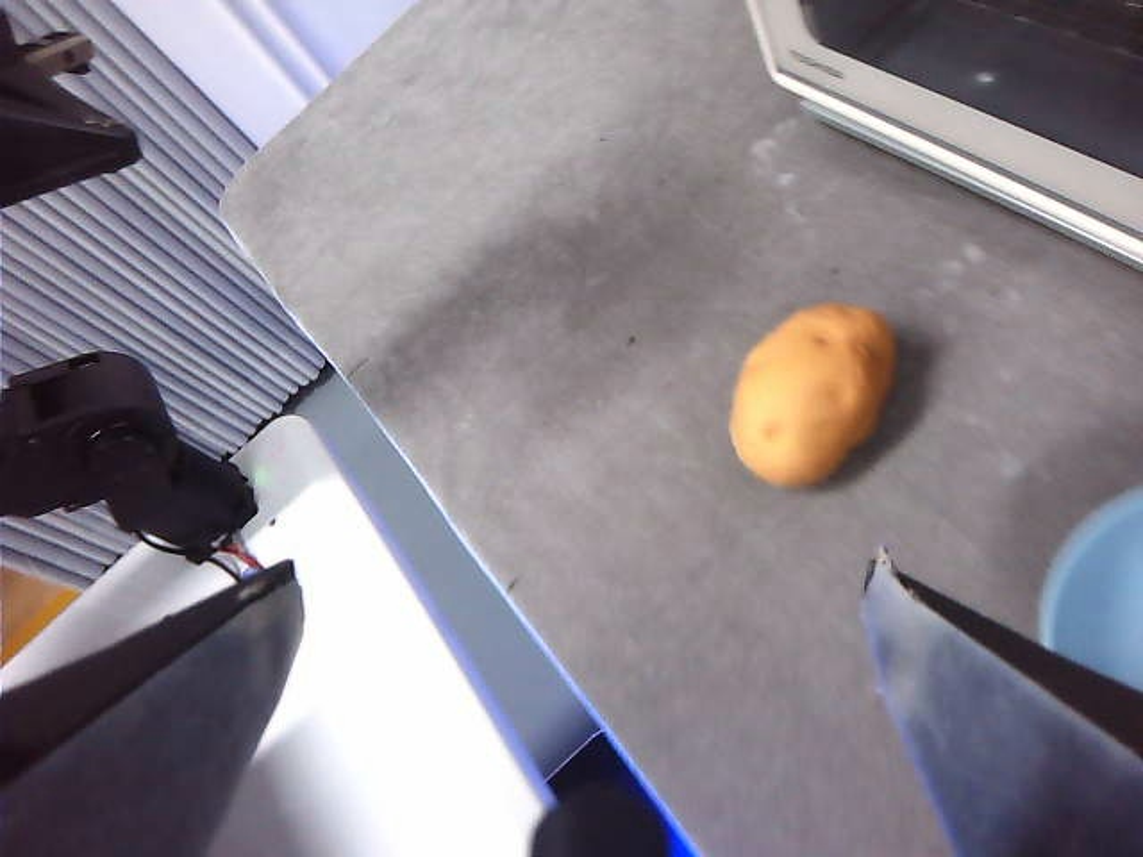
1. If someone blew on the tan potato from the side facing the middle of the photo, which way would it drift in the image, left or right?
right
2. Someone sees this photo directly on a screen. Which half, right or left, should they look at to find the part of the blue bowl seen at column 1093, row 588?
right
